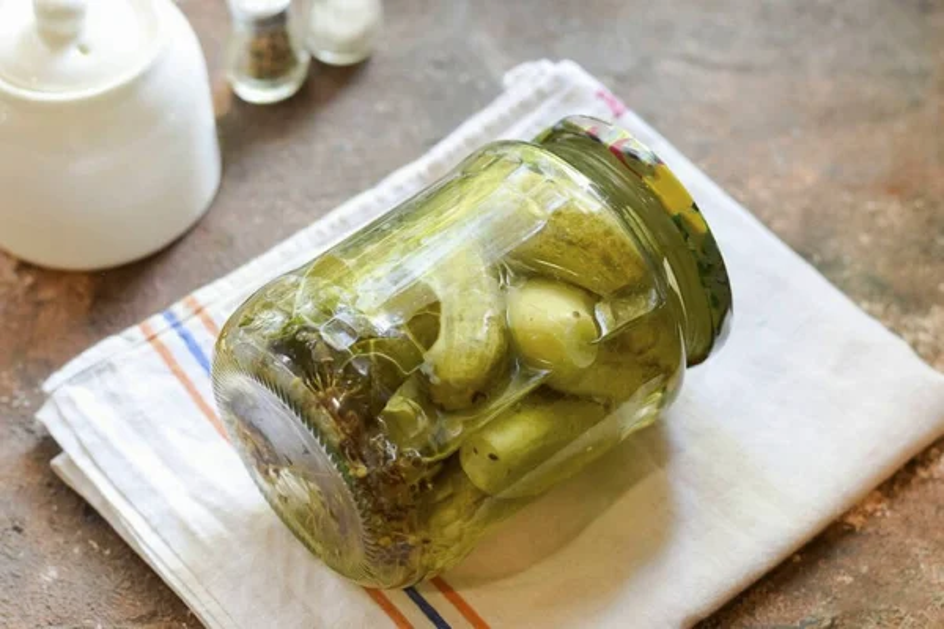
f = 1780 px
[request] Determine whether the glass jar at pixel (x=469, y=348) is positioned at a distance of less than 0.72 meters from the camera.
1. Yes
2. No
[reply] 1.
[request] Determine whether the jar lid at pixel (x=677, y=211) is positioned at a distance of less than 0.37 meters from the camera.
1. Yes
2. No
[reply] 2.
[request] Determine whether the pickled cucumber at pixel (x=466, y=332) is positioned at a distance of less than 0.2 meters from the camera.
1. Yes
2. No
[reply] 2.
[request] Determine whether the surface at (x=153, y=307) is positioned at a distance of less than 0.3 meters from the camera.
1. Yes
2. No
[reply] 2.
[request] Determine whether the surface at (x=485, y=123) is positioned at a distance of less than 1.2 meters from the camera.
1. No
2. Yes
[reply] 2.
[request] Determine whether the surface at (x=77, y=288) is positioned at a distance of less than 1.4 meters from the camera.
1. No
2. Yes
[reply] 2.
